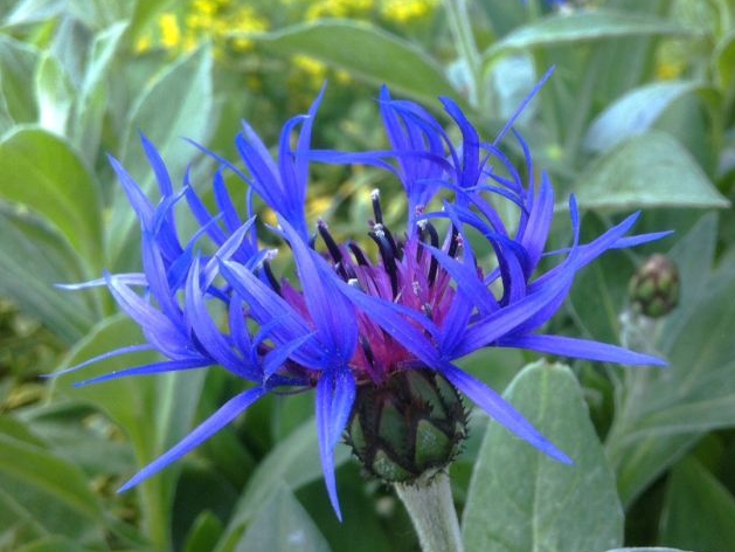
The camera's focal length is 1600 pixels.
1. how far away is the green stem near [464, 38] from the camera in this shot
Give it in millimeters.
Approximately 322 mm
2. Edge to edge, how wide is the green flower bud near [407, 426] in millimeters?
Approximately 13 mm
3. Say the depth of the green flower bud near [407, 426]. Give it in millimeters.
Approximately 176 mm
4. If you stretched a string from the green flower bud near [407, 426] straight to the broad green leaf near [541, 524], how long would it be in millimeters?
Approximately 57 mm
